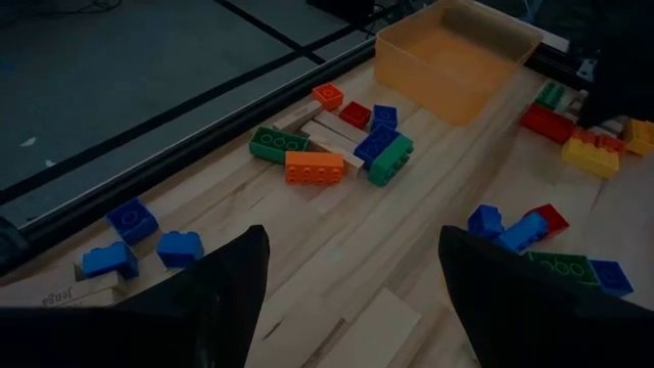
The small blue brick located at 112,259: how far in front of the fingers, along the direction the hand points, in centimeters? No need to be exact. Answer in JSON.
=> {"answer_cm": 14}
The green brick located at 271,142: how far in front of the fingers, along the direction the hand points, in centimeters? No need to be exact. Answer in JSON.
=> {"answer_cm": 29}
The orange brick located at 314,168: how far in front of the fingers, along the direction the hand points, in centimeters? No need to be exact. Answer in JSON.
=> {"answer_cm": 25}
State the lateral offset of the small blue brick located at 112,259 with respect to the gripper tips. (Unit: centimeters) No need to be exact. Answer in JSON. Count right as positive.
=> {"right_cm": -19}
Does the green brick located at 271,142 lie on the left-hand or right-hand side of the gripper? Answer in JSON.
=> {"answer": "left"}
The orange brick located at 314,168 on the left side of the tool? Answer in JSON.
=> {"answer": true}
